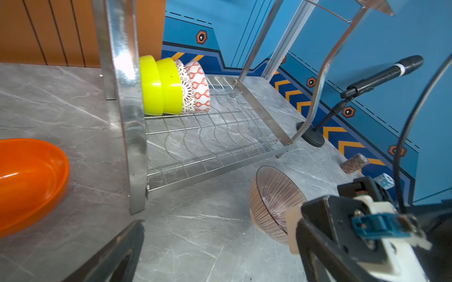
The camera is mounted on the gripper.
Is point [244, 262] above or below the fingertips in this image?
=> below
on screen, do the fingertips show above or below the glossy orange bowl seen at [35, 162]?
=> below
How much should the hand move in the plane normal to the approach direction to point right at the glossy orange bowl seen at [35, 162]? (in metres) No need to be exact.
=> 0.25 metres left and 0.03 metres down
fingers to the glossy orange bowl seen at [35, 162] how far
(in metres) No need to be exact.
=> 0.27 metres
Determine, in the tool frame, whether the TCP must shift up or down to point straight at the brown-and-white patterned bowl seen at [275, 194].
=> down
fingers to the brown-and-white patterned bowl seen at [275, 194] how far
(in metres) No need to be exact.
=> 0.22 metres
